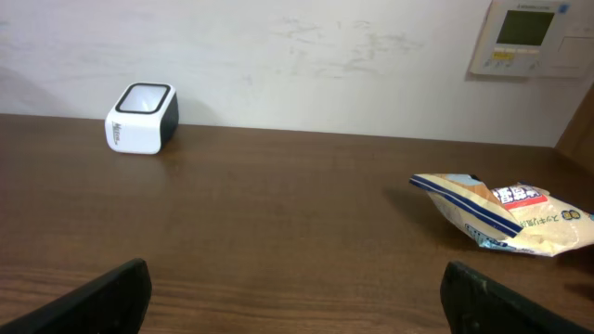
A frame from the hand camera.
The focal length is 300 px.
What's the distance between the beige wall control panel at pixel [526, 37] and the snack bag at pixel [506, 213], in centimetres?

Estimated: 41.0 cm.

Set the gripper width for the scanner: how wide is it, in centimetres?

That'd be about 12.1 cm.

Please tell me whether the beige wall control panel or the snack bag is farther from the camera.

Looks like the beige wall control panel.

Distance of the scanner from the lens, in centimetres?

Somewhere near 48.2 cm.

